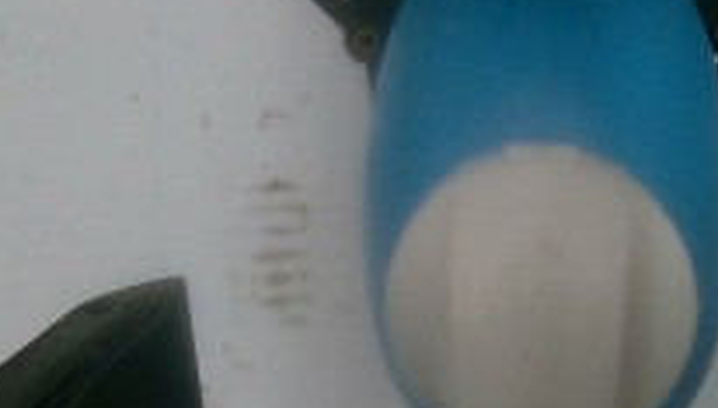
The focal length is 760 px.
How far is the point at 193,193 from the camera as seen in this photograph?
0.39 m

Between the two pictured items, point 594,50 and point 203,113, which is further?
point 203,113

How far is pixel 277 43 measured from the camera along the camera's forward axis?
1.238 ft

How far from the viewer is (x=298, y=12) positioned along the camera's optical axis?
14.71 inches

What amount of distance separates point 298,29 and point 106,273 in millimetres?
158

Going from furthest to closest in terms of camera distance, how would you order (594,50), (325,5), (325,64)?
(325,64), (325,5), (594,50)

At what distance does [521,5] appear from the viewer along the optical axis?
97mm

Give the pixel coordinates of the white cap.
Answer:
[541,322]

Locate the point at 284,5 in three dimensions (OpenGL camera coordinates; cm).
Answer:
(-3.3, 9.2, -37.5)

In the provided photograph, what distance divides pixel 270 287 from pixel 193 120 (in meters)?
0.09

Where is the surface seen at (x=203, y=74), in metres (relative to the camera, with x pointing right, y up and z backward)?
(-0.073, 0.061, -0.387)

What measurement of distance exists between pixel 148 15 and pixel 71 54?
45mm

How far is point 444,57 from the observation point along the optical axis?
0.10 meters

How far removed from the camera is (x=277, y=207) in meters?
0.38

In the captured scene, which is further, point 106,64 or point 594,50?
point 106,64

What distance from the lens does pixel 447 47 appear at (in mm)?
99

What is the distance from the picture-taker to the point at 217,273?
0.39 meters

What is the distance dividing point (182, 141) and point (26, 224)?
98 mm
